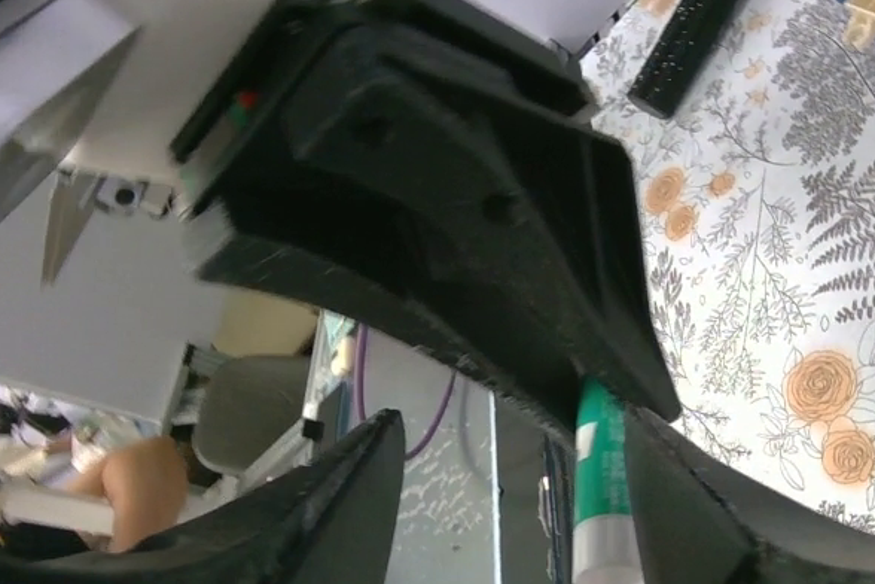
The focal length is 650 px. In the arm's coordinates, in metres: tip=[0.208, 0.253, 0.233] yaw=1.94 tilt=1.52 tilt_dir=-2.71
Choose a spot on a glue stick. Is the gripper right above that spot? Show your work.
Glue stick: at (609, 580)
Spot straight below the gripper: (593, 449)
Error right in the picture ≈ 0.000 m
Error up in the picture ≈ -0.031 m
Picture right, in the arm's axes = (cos(yaw), sin(yaw)) = (cos(1.94), sin(1.94)) = (-0.361, 0.933)
Picture up, in the arm's axes = (-sin(yaw), cos(yaw)) = (-0.933, -0.361)
Move = error right × picture right + error up × picture up = 0.000 × (-0.361, 0.933) + (-0.031) × (-0.933, -0.361) = (0.029, 0.011) m
Goal = tip + move = (0.208, 0.253) + (0.029, 0.011) = (0.237, 0.264) m
Length of the move = √(0.029² + 0.011²) = 0.031 m
Lined up (within 0.02 m)? 0.031 ≥ 0.02, so no
